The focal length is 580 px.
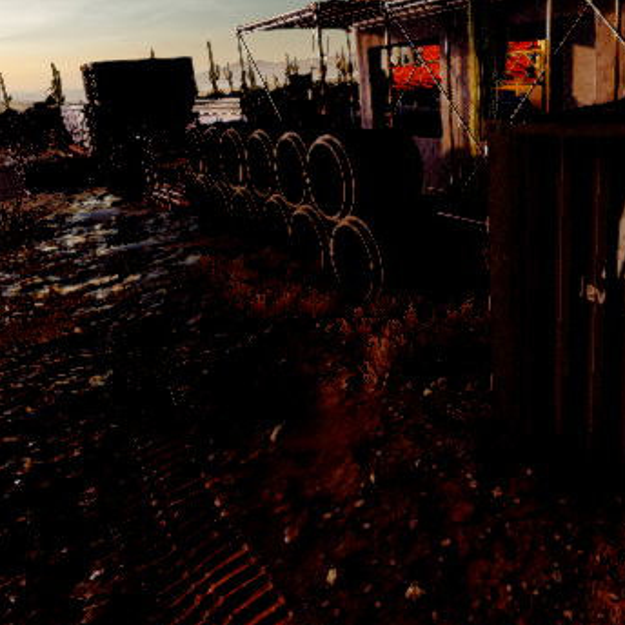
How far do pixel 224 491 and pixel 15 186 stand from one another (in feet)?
72.8

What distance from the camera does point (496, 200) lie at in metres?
4.10

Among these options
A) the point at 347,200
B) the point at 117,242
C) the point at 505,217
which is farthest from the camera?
the point at 117,242

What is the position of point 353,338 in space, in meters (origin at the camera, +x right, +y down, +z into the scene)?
(0.52, 0.27, 6.96)

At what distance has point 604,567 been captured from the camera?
11.6 feet

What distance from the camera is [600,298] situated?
3719 mm

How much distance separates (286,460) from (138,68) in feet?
122

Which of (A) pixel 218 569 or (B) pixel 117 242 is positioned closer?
(A) pixel 218 569

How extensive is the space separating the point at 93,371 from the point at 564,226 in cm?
582

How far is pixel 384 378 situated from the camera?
5987 millimetres

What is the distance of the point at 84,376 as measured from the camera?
731 centimetres

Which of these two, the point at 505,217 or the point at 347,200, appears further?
the point at 347,200

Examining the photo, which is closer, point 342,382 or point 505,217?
point 505,217

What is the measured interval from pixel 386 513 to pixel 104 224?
13171mm

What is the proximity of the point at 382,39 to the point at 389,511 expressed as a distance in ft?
40.5

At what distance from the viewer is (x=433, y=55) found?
4329 cm

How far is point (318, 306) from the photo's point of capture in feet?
25.4

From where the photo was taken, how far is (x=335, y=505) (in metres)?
4.55

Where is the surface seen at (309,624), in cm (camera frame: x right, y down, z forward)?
(2, 177, 362)

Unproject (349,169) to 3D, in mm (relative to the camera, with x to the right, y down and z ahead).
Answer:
(527, -1932, 7565)

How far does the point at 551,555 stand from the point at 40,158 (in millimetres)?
35021

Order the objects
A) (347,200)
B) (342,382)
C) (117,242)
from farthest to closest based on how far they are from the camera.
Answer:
1. (117,242)
2. (347,200)
3. (342,382)

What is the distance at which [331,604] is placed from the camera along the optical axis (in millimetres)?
3728
